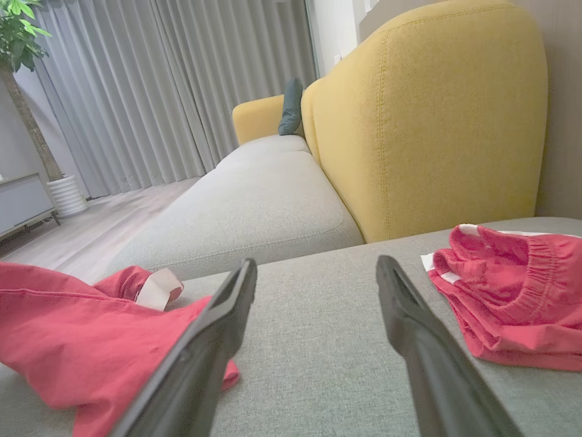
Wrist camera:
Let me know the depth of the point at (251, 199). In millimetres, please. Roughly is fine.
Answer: about 776 mm
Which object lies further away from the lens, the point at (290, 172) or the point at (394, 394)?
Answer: the point at (290, 172)
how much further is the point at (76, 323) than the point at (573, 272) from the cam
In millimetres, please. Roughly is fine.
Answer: about 68 mm
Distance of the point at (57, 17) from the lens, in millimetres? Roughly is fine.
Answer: about 3278 mm
